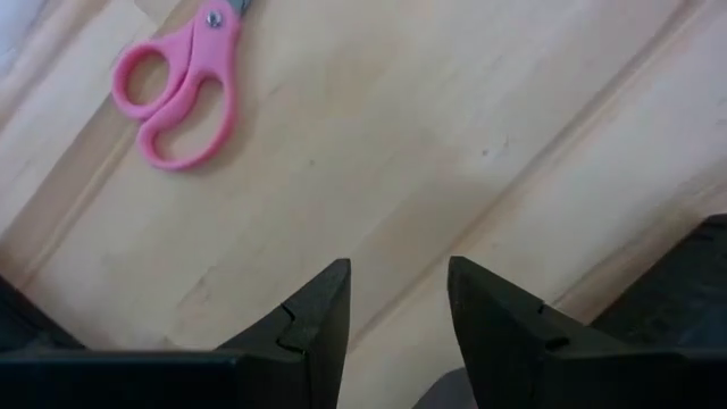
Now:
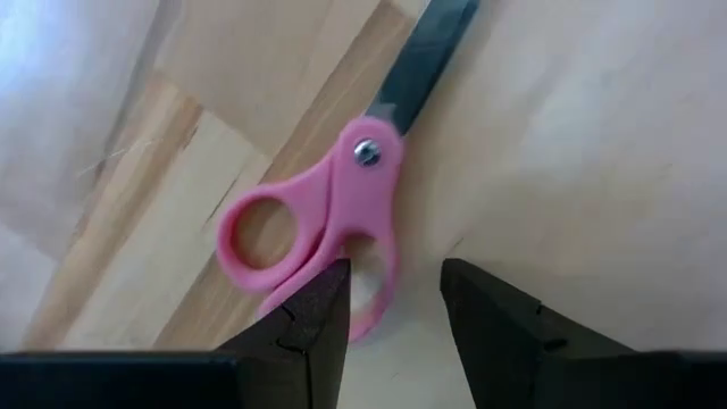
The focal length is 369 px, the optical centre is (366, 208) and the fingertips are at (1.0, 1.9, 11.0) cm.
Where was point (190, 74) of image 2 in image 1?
out of view
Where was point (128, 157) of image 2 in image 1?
[56, 16]
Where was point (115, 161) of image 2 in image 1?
[43, 19]
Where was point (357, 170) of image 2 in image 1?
[209, 30]
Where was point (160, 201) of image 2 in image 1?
[75, 51]
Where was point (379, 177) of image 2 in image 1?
[223, 36]
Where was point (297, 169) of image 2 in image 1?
[172, 30]
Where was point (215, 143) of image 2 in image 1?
[120, 14]
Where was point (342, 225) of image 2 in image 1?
[199, 66]
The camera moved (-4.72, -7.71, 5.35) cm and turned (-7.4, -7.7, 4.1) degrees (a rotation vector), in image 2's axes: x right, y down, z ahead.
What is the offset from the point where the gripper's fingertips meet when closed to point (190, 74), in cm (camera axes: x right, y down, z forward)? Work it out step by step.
In image 1: out of view, so can't triangulate
Depth ≈ 9.6 cm
Right of the camera = (x − centre x) × depth / focal length = (190 − 366) × 9.6 / 369 = -4.6 cm
Down from the camera = (y − centre y) × depth / focal length = (74 − 208) × 9.6 / 369 = -3.5 cm
From the fingertips = (right, down, depth) − fingertips = (-4.6, -3.5, 9.6) − (1.0, 1.9, 11.0) = (-5.6, -5.4, -1.4) cm
If I closed now, would that point be between the fingertips? no
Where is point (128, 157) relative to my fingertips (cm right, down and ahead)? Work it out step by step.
In image 1: (56, 16)
Lens distortion: small
Without the rotation = (56, 16) rotated by (7.4, 7.7, -4.1) degrees = (101, -4)
Disparity in y = -4 − 157 = -161 px
Pixels from centre = -4 − 208 = -212 px
Depth = (focal length × move down − pixels from centre × move ahead) / disparity = (369 × (-7.71) − (-212) × 5.35) / (-161) = (-2844.99 − (-1134.2)) / (-161) = -1710.79 / (-161) = 10.6 cm
Right of the camera = (x − centre x) × depth / focal length = (128 − 366) × 10.6 / 369 = -6.8 cm
Down from the camera = (y − centre y) × depth / focal length = (157 − 208) × 10.6 / 369 = -1.5 cm
From the fingertips = (right, down, depth) − fingertips = (-6.8, -1.5, 10.6) − (1.0, 1.9, 11.0) = (-7.8, -3.4, -0.4) cm
If I closed now, would that point be between the fingertips? no
